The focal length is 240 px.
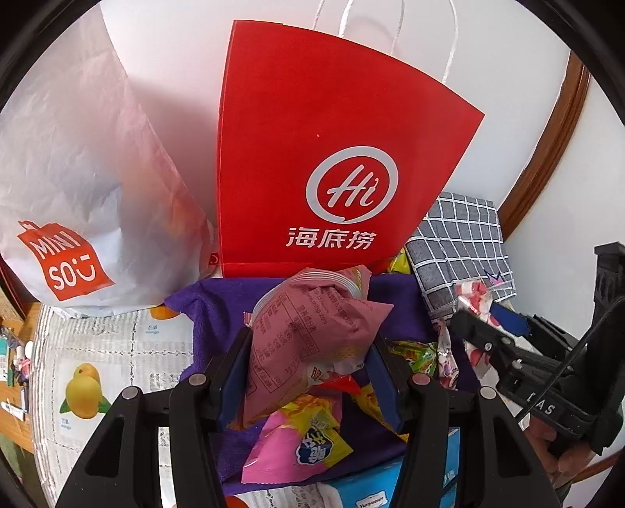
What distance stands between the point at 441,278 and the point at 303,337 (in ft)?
0.921

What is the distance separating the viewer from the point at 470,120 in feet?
0.496

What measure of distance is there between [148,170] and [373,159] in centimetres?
18.1

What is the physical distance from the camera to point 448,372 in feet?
0.773

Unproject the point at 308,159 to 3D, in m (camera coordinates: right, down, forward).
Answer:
(0.000, -0.083, 0.165)

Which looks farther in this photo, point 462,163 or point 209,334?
point 462,163

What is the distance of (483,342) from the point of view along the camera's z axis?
0.125 m

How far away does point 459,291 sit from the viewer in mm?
152

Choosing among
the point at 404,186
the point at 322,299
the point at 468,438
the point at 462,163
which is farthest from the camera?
the point at 462,163

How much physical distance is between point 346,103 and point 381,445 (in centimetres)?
29.3

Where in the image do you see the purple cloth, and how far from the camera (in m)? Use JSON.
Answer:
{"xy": [210, 309], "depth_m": 0.228}

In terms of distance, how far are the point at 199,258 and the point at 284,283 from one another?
18.4 cm

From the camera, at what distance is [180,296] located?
21.9 centimetres

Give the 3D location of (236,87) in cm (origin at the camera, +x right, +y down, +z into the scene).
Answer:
(-4.3, -11.1, 10.9)

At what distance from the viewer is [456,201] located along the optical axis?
0.390 m

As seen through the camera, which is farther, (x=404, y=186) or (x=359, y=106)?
(x=404, y=186)

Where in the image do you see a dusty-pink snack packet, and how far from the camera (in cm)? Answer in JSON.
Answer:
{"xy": [308, 332], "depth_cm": 9.5}

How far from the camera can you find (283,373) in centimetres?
9.4

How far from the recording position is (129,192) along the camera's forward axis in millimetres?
125
